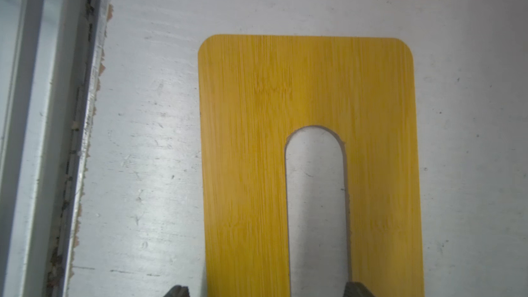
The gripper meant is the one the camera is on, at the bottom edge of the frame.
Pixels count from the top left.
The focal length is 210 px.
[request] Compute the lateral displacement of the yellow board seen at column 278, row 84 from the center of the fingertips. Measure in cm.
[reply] 1.5 to the right
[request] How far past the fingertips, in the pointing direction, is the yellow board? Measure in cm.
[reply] 6.5
